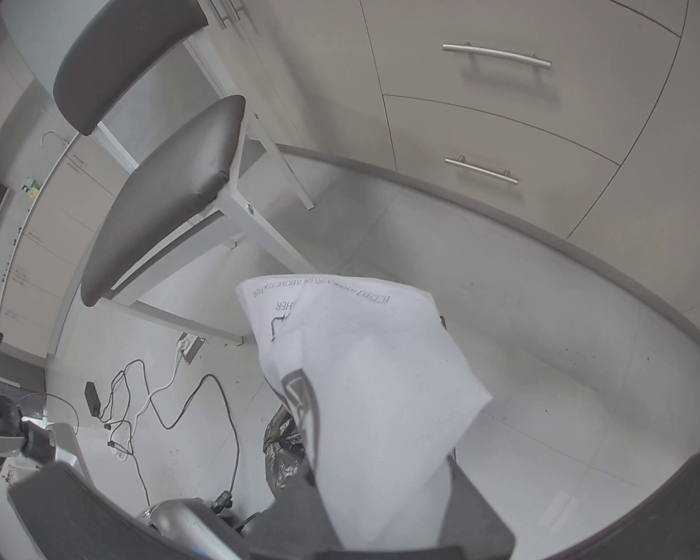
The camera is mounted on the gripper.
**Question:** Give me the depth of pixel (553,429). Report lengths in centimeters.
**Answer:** 33.6cm

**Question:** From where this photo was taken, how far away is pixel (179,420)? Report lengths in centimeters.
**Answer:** 61.5cm

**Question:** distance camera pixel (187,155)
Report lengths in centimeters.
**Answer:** 26.1cm

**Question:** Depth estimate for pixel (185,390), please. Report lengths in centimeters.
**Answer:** 65.1cm

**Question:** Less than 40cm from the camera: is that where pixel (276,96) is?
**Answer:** no

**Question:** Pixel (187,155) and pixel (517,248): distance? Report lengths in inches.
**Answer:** 28.4in

